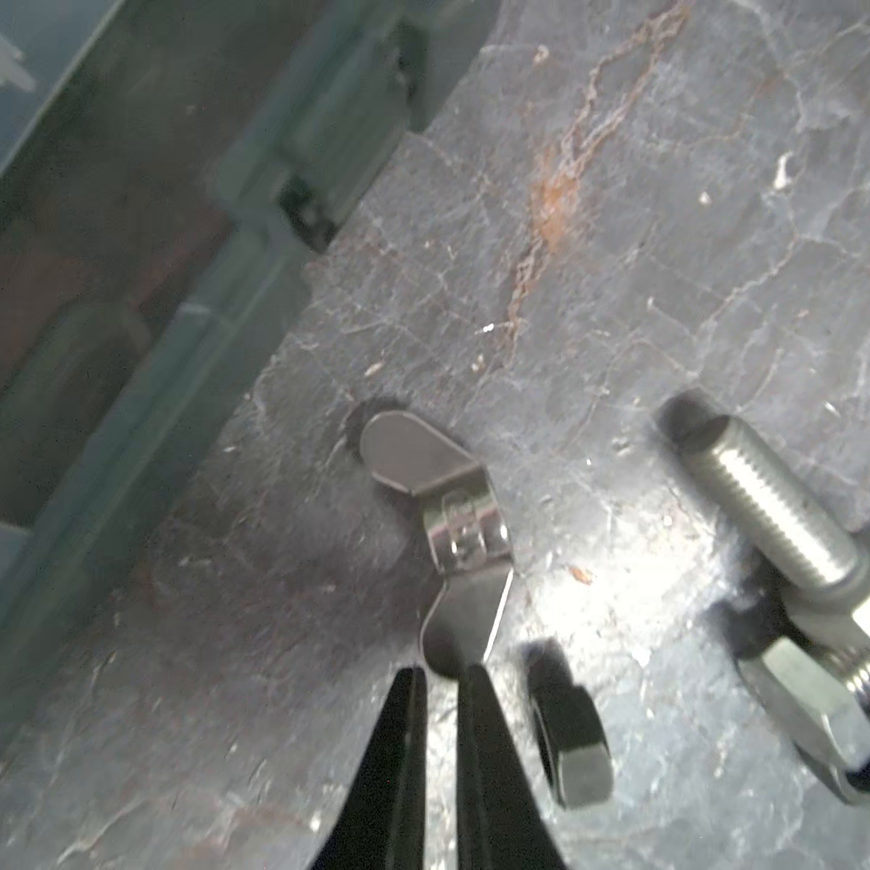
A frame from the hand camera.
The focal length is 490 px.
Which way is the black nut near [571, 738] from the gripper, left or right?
right

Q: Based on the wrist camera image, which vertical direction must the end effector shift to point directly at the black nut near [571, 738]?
down

